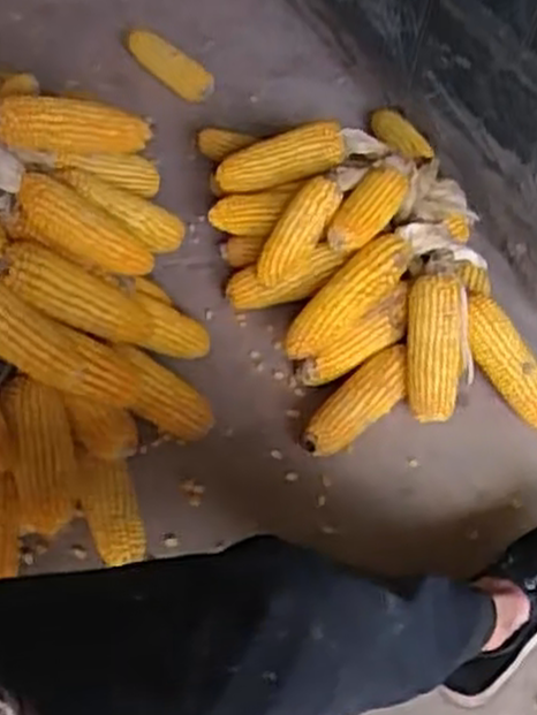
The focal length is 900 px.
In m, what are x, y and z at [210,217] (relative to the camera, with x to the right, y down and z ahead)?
(-0.077, -0.186, 1.179)

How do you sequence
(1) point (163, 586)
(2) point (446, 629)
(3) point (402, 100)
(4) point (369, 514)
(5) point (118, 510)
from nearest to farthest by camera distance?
(1) point (163, 586) → (2) point (446, 629) → (5) point (118, 510) → (4) point (369, 514) → (3) point (402, 100)

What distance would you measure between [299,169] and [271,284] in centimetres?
17.1

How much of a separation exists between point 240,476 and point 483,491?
0.27 m

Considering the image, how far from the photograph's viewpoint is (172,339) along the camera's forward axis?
102.2cm

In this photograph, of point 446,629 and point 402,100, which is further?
point 402,100

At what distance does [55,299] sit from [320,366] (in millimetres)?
356

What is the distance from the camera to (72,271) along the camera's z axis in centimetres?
86.2

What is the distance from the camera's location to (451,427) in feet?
3.58

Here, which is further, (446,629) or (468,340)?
(468,340)

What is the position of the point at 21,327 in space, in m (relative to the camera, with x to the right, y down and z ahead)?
(-0.222, -0.028, 0.809)

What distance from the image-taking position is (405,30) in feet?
4.40

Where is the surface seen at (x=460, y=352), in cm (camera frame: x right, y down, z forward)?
(21.9, -0.7, 104.3)

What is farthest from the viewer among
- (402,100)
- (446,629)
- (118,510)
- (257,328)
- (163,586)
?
(402,100)

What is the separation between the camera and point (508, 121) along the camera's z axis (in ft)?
3.71

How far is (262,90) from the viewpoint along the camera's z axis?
1503 mm

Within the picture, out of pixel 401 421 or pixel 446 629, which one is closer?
pixel 446 629

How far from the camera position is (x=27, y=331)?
0.81 metres

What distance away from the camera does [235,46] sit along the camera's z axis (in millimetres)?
1667

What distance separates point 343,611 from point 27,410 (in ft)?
1.33

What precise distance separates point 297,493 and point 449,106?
60.1 centimetres

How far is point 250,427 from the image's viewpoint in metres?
1.06

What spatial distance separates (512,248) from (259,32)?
0.71 metres
